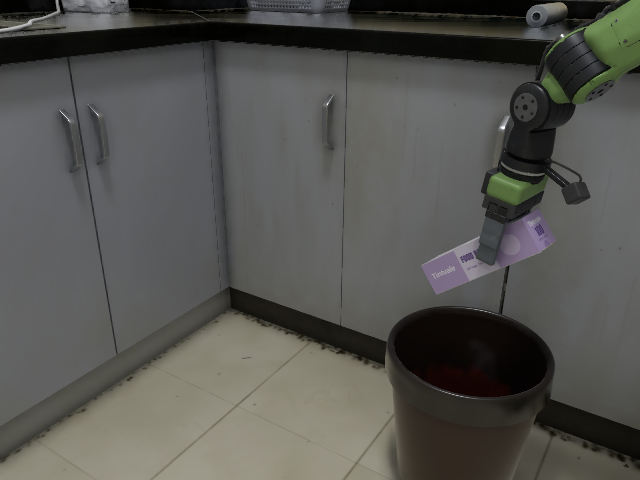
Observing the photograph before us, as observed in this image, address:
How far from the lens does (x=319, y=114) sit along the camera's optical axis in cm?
121.2

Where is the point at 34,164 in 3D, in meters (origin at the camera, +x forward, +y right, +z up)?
(1.007, -0.496, 0.131)

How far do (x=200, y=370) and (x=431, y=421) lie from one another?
648 millimetres

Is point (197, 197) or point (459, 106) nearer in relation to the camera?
point (459, 106)

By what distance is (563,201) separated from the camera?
1002 millimetres

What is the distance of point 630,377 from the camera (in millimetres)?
1045

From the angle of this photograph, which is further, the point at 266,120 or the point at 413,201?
the point at 266,120

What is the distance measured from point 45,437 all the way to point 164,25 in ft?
2.828

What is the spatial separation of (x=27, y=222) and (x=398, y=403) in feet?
2.362

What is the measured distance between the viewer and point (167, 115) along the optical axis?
123.8 cm

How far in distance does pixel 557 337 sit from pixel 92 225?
3.025 ft

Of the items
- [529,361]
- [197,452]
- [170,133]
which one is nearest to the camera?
[529,361]

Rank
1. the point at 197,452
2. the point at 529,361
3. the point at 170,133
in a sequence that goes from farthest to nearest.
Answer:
1. the point at 170,133
2. the point at 197,452
3. the point at 529,361

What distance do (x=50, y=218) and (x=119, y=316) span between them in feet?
0.947

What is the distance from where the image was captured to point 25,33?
95.5 cm

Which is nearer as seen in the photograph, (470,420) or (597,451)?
(470,420)

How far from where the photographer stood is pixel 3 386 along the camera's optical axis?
105.5 centimetres

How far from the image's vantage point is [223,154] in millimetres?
1400

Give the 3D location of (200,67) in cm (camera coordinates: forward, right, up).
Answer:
(128.7, -26.5, 38.3)

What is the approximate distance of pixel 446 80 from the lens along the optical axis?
3.414 ft

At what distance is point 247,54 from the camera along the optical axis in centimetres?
125.9

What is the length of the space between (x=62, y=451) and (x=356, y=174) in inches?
31.76

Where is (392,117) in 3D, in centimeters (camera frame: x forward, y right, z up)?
(112.3, 14.1, 23.7)
